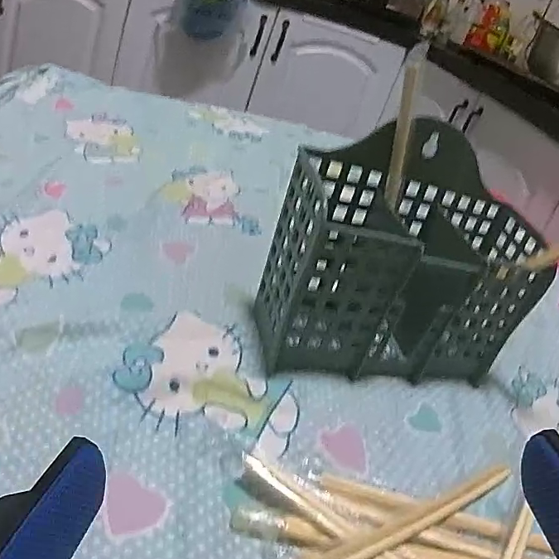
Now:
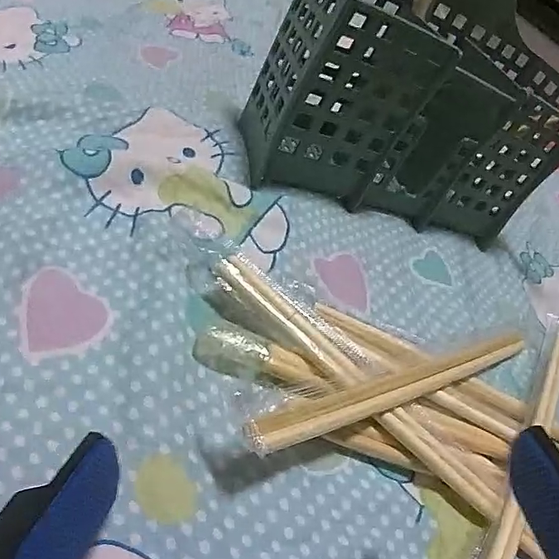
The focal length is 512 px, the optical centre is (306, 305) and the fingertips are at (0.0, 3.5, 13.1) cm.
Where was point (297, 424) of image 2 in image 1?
out of view
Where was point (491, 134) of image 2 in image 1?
[464, 298]
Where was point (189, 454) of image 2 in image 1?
out of view
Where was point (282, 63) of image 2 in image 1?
[280, 265]
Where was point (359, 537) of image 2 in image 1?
out of view
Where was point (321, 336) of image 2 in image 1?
[325, 506]
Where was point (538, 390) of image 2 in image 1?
[516, 516]
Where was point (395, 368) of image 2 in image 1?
[387, 520]
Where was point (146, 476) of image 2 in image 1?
out of view
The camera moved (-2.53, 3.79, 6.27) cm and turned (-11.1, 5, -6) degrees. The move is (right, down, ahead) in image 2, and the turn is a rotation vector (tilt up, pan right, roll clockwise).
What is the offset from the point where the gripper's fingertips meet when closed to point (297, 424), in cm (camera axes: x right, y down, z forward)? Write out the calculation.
Match in image 1: out of view, so can't triangulate
Depth ≈ 14.1 cm
Right of the camera = (x - centre x) * depth / focal length = (297 - 306) * 14.1 / 512 = -0.2 cm
Down from the camera = (y - centre y) * depth / focal length = (424 - 305) * 14.1 / 512 = 3.3 cm
Offset = (right, down, depth) - fingertips = (-0.2, 3.3, 14.1) - (0.0, 3.5, 13.1) = (-0.2, -0.2, 1.0) cm
Would closing now pinch that exact spot? maybe
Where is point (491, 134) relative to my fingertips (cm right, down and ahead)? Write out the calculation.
Match in image 1: (464, 298)
Lens distortion: too large to triangulate
Depth ≈ 25.6 cm
Right of the camera ≈ 10.1 cm
Down from the camera ≈ -9.3 cm
Offset = (right, down, depth) - fingertips = (10.1, -9.3, 25.6) - (0.0, 3.5, 13.1) = (10.1, -12.8, 12.5) cm
Would closing now pinch that exact spot? no
